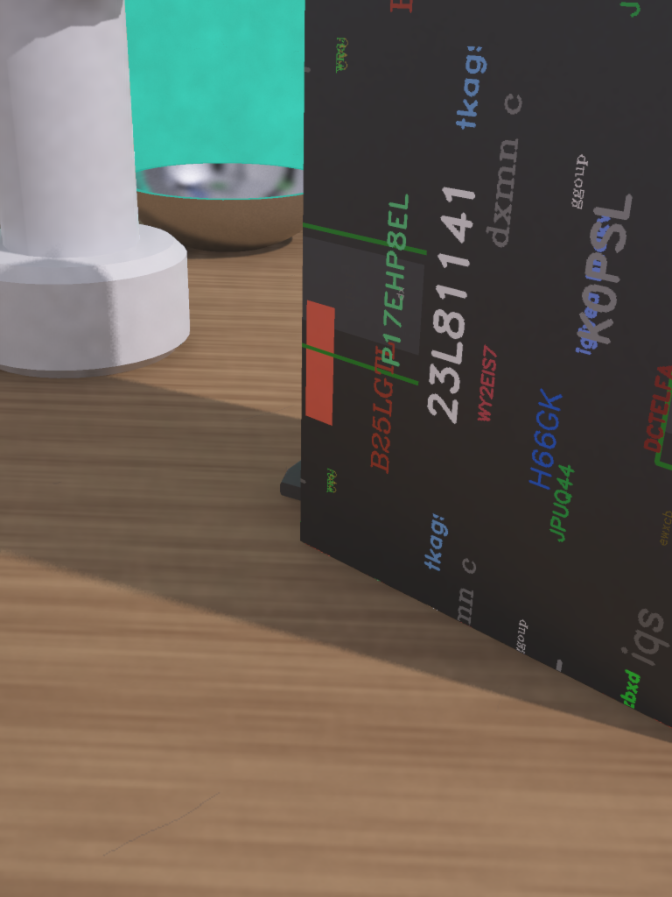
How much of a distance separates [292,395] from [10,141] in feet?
0.36

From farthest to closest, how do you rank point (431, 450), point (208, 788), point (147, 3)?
point (147, 3)
point (431, 450)
point (208, 788)

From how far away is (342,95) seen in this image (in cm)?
17.0

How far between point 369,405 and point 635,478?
0.06 metres

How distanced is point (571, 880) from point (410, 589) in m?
0.07

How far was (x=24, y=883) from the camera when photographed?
13.3 centimetres

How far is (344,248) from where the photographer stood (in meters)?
0.18

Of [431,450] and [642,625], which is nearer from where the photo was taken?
[642,625]

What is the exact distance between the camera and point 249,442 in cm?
26.3

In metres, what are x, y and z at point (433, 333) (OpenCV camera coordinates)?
(0.017, -0.020, 0.172)

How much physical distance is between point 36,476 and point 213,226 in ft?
0.69

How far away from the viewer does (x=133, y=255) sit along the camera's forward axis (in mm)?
303

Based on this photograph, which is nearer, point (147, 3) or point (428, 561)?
point (428, 561)

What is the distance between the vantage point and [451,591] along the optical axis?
188 millimetres

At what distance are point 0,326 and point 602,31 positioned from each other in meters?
0.21

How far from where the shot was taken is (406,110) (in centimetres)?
16.1

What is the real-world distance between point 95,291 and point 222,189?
23.0 cm

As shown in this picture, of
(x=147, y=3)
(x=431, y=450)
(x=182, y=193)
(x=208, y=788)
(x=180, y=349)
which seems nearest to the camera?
(x=208, y=788)

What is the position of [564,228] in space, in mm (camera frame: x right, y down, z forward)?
(35, -34, 148)

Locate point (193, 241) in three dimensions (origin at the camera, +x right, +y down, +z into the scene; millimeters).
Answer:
(-64, -93, 437)

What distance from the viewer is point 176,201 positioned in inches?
16.46

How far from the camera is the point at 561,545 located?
0.17 meters

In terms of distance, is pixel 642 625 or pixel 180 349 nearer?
pixel 642 625
